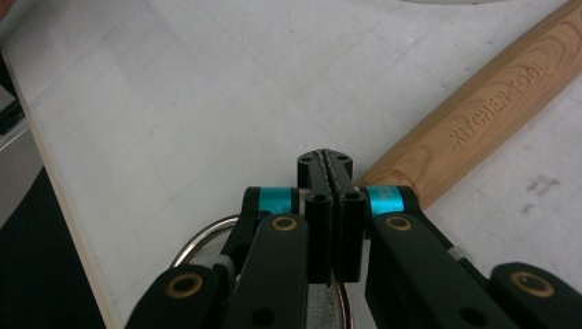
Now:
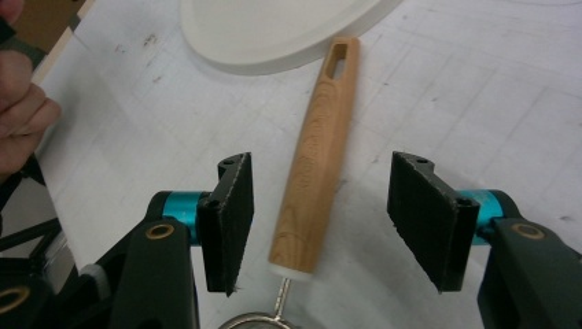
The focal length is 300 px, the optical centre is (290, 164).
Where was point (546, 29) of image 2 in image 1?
out of view
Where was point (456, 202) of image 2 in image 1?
on the gripper
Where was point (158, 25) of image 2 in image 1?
out of view
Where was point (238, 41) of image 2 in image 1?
out of view
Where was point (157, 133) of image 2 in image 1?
[218, 47]
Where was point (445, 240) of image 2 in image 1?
on the gripper
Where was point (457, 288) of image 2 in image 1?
on the gripper
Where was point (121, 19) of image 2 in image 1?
out of view
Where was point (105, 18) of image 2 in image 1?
out of view
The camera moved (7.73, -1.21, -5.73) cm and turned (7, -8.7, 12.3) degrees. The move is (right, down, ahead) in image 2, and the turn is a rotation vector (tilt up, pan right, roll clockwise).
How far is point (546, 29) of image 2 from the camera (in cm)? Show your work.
In image 1: out of view, so can't triangulate
Estimated depth ≈ 12.1 cm
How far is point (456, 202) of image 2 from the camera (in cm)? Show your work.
In image 1: it moves with the camera, so can't triangulate
Estimated depth ≈ 6.8 cm
